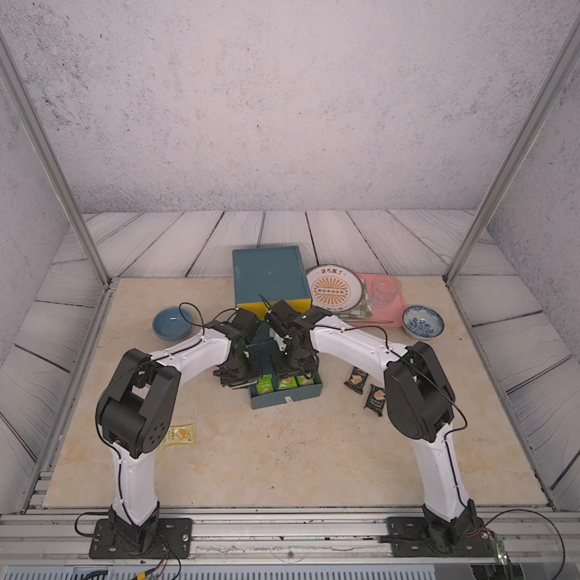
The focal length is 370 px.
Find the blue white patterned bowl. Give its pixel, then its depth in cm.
(416, 320), 110.0 cm
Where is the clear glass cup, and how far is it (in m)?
(384, 288), 1.145 m
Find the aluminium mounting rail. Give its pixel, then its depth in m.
(221, 538), 0.761 m
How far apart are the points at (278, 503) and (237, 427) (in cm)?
19.6
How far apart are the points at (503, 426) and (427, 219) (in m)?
0.602
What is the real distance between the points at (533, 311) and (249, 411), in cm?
75.0
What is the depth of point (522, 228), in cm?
94.0
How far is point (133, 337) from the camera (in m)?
1.094
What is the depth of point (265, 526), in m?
0.768
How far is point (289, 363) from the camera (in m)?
0.833
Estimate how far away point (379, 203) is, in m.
1.066
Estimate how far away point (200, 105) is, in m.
0.861
